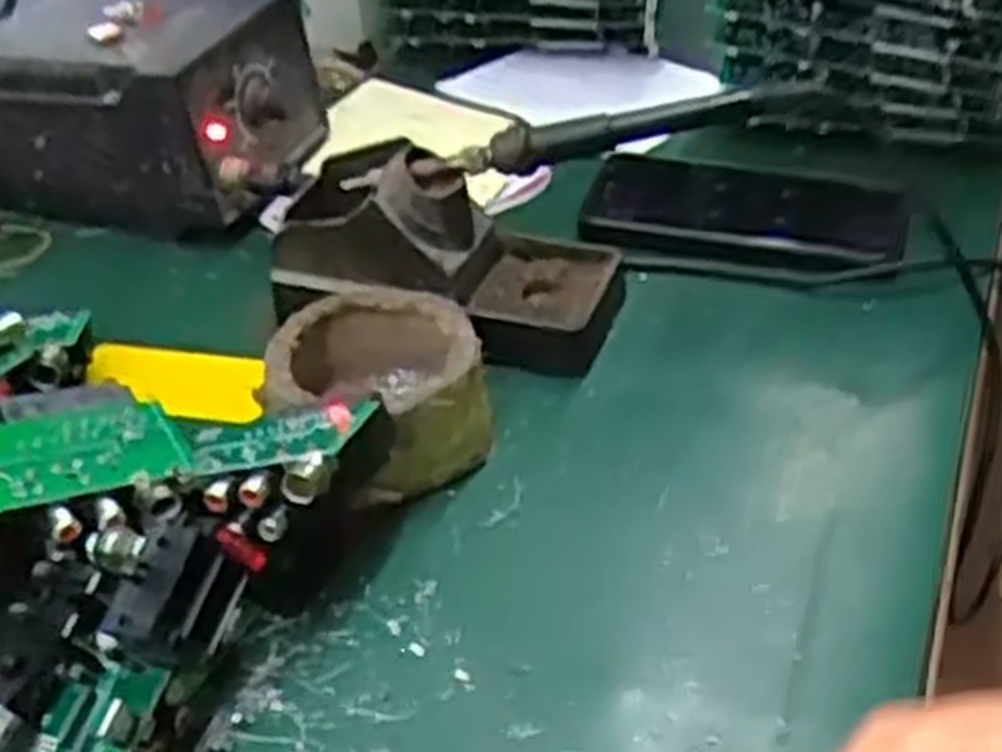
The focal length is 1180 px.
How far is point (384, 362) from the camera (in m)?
0.453
